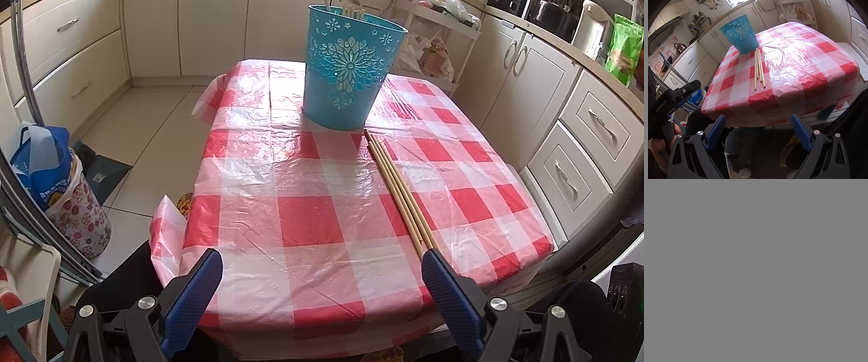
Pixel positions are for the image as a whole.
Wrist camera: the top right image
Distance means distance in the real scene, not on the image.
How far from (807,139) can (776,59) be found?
0.21 metres

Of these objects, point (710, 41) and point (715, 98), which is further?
point (710, 41)

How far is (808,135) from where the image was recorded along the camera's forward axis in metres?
0.07

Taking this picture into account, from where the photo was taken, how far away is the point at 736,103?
0.19m

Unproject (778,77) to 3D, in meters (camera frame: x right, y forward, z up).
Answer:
(0.044, 0.180, 0.033)

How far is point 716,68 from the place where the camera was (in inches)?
58.29

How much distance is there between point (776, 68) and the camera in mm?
198

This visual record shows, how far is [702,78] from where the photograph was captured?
1.16 metres

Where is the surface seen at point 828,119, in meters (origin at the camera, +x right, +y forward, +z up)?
(0.453, 0.384, -0.177)

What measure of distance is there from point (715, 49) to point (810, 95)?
1.58m

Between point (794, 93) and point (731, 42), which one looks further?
point (731, 42)

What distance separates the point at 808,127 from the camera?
0.08m

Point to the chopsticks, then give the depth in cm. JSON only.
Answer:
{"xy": [759, 69], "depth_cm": 22.4}

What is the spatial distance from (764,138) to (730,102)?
1.450 feet

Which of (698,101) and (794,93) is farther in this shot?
(698,101)

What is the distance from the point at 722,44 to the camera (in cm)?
115.0

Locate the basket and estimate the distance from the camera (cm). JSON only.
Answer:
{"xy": [739, 39], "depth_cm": 27.9}

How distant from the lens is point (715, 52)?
50.57 inches

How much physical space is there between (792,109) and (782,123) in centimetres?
39.7
